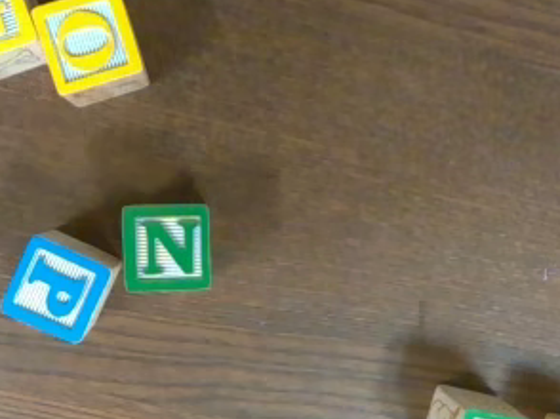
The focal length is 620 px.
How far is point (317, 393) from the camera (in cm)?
26.0
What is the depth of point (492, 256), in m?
0.261
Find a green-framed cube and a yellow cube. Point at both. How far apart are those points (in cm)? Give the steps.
Green-framed cube: at (166, 229), depth ≈ 21.6 cm
Yellow cube: at (82, 23), depth ≈ 20.6 cm
Offset across the image ≈ 7.3 cm
Depth offset = 21.6 − 20.6 = 1.0 cm
Straight-line distance = √(offset across the image² + depth offset²) = √(7.3² + 1.0²) = 7.4 cm
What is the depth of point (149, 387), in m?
0.253
